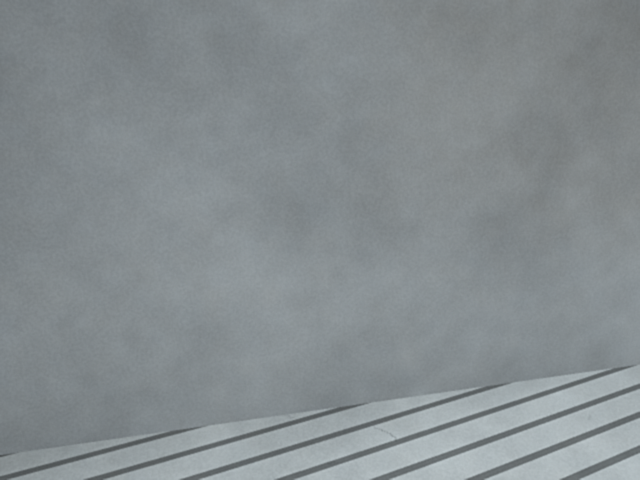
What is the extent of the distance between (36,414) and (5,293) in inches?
1.75

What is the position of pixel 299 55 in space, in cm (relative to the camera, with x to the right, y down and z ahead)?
(-0.6, -5.6, 14.9)

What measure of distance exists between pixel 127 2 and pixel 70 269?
80mm

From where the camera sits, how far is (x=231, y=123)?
15.0 centimetres

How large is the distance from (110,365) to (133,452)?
0.031 meters

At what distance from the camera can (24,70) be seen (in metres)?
0.134

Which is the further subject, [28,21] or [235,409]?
[235,409]

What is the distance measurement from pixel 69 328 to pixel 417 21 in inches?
5.80

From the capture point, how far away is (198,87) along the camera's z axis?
145 mm

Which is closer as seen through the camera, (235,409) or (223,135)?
(223,135)

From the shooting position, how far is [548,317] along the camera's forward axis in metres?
0.201

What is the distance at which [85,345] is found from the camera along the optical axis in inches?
6.35

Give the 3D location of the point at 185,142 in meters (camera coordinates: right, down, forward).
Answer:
(-0.041, -0.030, 0.149)

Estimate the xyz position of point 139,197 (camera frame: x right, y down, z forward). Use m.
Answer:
(-0.055, -0.013, 0.151)

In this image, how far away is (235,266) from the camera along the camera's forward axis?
0.540 ft

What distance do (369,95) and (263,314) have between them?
0.082 m

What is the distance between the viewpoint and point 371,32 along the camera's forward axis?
0.151m

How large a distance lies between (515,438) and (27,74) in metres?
0.193

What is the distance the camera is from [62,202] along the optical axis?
147 mm

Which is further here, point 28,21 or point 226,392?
point 226,392

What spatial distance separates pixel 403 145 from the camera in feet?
0.541
